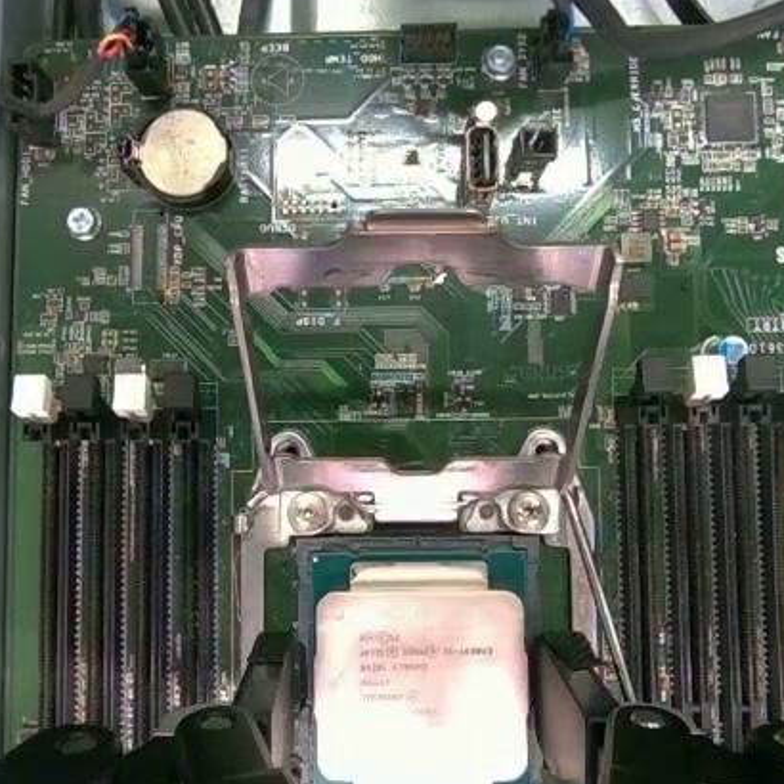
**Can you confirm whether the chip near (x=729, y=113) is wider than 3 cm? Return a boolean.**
False

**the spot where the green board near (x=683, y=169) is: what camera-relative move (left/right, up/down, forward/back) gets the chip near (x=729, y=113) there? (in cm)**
Left by 1.1 cm, down by 1.3 cm, back by 0.1 cm

